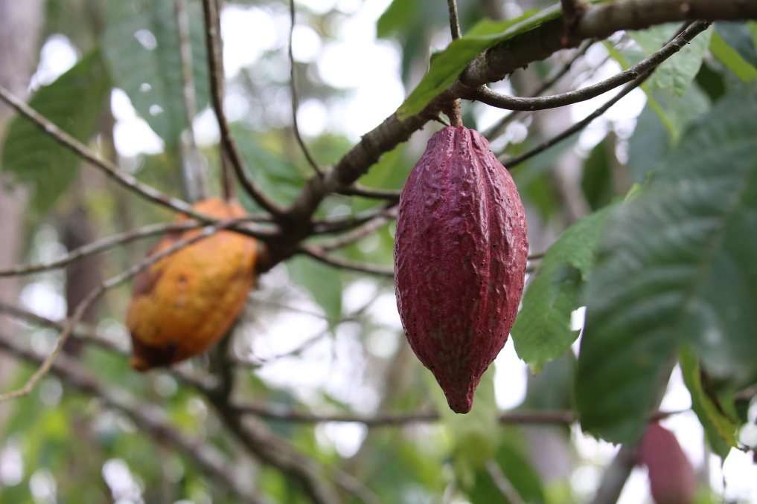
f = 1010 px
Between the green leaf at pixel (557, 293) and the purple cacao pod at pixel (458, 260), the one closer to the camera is the purple cacao pod.
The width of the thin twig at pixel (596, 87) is 0.7 cm.
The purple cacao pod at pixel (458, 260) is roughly 7.6 cm across.
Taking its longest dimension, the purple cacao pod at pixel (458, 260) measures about 16.6 cm.
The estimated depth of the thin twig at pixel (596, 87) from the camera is 58.3 cm.
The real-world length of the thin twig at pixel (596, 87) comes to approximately 14.1 cm.
